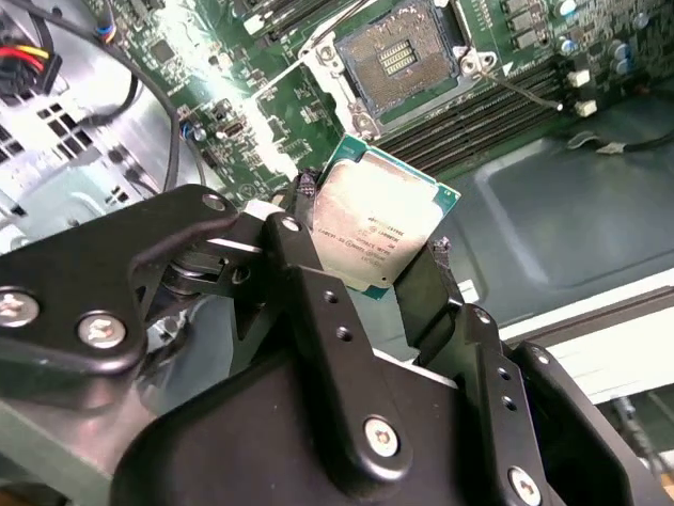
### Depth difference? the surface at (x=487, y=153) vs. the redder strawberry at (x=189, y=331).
Not found.

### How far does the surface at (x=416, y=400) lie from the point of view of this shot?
3.3 in.

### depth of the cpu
5.8 in.

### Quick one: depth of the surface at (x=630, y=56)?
9.7 in.

